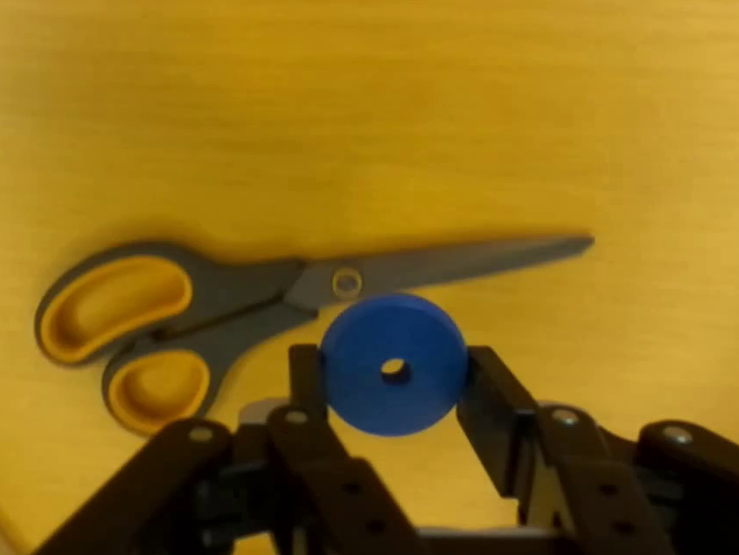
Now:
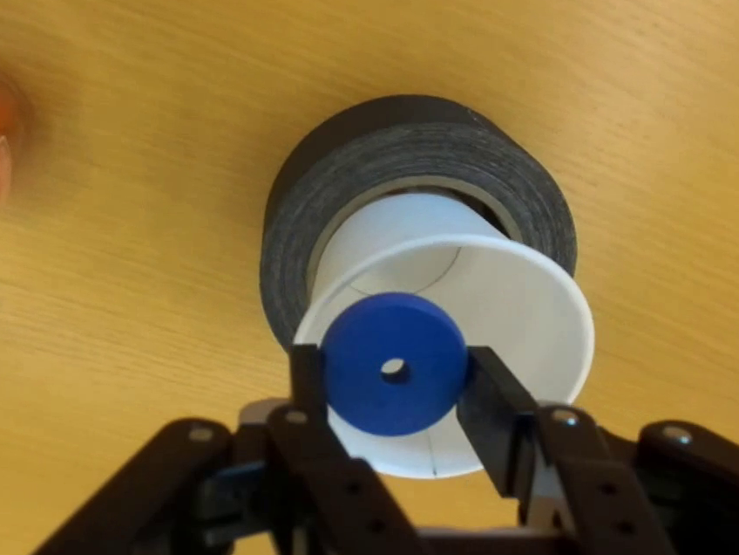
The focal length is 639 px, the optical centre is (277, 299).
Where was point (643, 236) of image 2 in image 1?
out of view
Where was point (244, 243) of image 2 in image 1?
out of view
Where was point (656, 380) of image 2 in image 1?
out of view
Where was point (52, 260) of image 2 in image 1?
out of view
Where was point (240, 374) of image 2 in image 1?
out of view
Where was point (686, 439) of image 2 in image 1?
on the gripper
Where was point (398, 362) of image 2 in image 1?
moved
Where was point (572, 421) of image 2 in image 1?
on the gripper
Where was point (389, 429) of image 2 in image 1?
moved
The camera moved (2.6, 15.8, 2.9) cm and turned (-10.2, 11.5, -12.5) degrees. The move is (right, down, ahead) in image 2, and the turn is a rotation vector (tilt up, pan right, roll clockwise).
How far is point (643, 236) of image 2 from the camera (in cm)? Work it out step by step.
In image 1: out of view, so can't triangulate
Estimated depth ≈ 28.9 cm
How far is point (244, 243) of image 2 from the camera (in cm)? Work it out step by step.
In image 1: out of view, so can't triangulate
Estimated depth ≈ 29.5 cm
